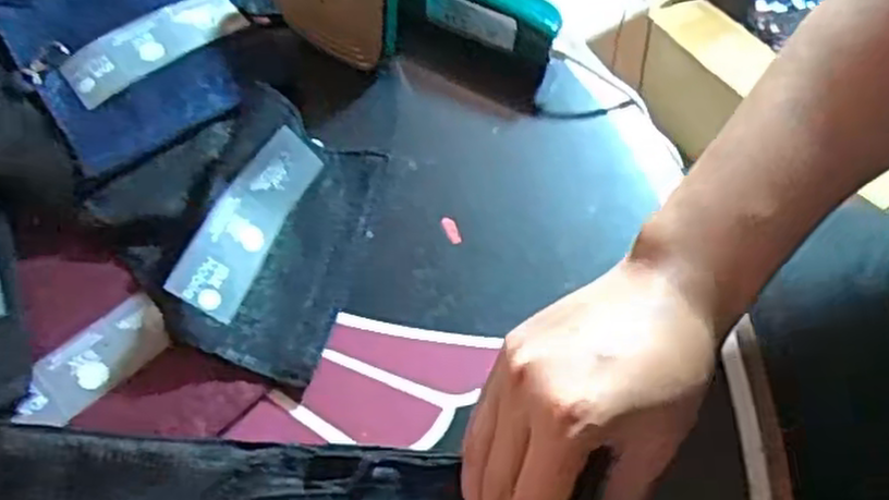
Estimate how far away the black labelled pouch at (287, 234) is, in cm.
45.0
